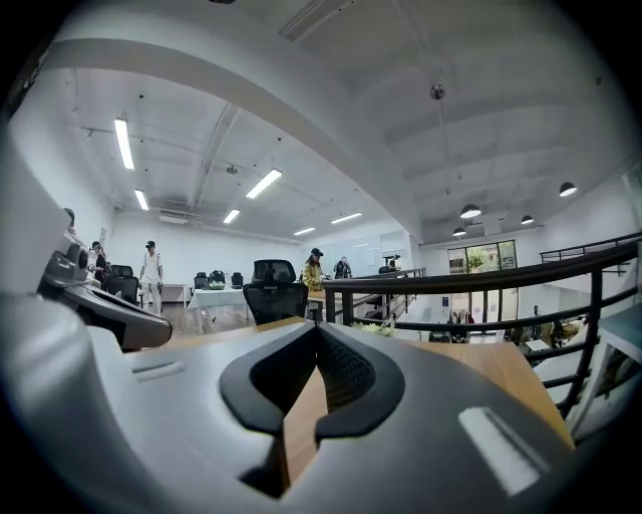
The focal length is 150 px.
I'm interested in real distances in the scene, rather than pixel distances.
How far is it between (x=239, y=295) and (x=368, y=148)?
3.476 m

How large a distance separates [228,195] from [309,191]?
8.977 feet

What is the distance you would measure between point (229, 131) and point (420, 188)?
18.140 ft

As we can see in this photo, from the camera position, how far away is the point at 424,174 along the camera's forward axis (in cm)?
367.3

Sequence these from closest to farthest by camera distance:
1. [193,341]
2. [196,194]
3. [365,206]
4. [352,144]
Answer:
[193,341] → [352,144] → [196,194] → [365,206]

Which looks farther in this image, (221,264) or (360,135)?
(221,264)

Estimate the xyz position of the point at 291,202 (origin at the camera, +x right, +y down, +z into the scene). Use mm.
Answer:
(-1075, -1867, 5395)

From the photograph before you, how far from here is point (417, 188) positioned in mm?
4372

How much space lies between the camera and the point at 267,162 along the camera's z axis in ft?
10.870

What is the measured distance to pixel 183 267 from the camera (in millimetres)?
4392

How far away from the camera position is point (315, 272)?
2.650m

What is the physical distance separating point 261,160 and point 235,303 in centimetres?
331.5

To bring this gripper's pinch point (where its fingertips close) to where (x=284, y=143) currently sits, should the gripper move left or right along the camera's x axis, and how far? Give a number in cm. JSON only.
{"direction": "left", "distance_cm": 76.7}

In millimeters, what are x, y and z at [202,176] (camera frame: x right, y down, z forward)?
(-3105, -2009, 3127)

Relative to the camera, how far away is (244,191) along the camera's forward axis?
434.3 centimetres

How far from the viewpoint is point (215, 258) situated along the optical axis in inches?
206.85

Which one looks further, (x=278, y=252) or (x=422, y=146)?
(x=278, y=252)

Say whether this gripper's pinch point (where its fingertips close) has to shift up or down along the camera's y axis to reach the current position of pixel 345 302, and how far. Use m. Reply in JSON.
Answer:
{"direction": "down", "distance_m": 0.270}

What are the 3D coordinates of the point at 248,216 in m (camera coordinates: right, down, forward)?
(-2.961, -1.492, 5.784)

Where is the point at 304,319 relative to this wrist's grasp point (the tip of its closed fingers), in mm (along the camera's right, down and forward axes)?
(-107, 423, 911)

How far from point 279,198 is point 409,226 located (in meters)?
4.320

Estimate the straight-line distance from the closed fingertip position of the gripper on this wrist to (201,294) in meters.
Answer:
3.111

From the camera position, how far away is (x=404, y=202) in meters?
3.443

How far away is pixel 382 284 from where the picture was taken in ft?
2.557

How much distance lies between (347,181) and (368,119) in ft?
7.206

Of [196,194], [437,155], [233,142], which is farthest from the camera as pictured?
[196,194]

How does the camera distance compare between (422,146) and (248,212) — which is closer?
(422,146)
